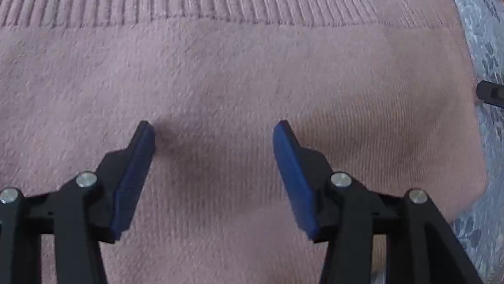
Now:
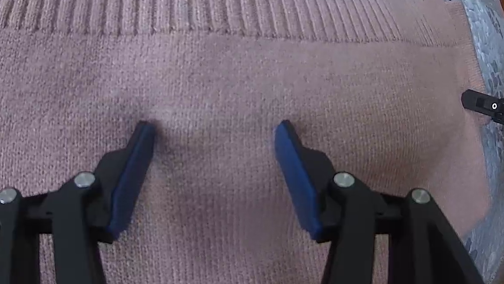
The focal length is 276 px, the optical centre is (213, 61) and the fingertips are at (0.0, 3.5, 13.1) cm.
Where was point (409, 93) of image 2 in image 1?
[388, 69]
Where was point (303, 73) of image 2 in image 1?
[282, 52]
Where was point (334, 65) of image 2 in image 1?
[312, 45]
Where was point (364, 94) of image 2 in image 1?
[342, 69]
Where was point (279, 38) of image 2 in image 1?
[260, 23]
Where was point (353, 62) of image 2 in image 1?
[331, 42]
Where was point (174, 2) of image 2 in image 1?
out of view
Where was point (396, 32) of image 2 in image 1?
[373, 15]
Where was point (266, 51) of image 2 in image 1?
[249, 33]
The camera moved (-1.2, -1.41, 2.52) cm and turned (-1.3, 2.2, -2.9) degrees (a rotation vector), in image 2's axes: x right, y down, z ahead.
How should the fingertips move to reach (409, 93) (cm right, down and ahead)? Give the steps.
Match in image 1: (388, 69)
Lens distortion: too large to triangulate
Estimated depth ≈ 15.7 cm
Right of the camera ≈ 13.7 cm
Down from the camera ≈ 2.2 cm
Offset = (right, down, depth) − fingertips = (13.7, 2.2, 15.7) − (0.0, 3.5, 13.1) = (13.7, -1.3, 2.6) cm
Would the fingertips close on that exact spot? no
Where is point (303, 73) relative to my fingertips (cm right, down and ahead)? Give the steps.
Match in image 1: (282, 52)
Lens distortion: small
With the camera's turn undone = (282, 52) rotated by (1.3, -2.2, 2.9) degrees = (271, 49)
Disparity in x = 271 − 303 = -32 px
Pixels from centre = 271 − 213 = 58 px
Depth = (focal length × move right − pixels from centre × move ahead) ÷ disparity = (276 × (-1.2) − 58 × 2.52) ÷ (-32) = (-331.2 − 146.16) ÷ (-32) = -477.36 ÷ (-32) = 14.9 cm
Right of the camera ≈ 5.0 cm
Down from the camera ≈ 0.7 cm
Offset = (right, down, depth) − fingertips = (5.0, 0.7, 14.9) − (0.0, 3.5, 13.1) = (5.0, -2.8, 1.8) cm
Would the fingertips close on that exact spot? no
